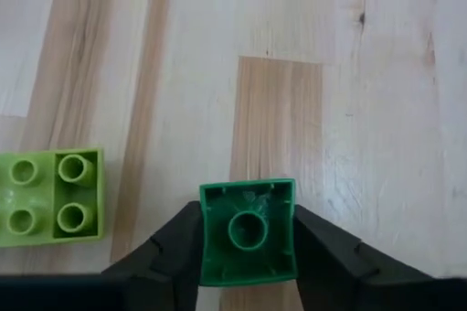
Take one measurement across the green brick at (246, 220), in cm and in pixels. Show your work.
Real span ≈ 3.2 cm
Edge pixels: (246, 181), (248, 283)
Apparent span = √((248 − 246)² + (283 − 181)²) = 102 px
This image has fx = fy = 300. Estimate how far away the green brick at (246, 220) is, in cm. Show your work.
Depth = focal length × real span / apparent span = 300 × 3.2 / 102 = 9.4 cm
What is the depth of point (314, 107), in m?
0.13
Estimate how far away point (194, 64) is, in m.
0.13
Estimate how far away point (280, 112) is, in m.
0.13
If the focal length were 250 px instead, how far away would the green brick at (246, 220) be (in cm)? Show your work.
Depth = focal length × real span / apparent span = 250 × 3.2 / 102 = 7.8 cm
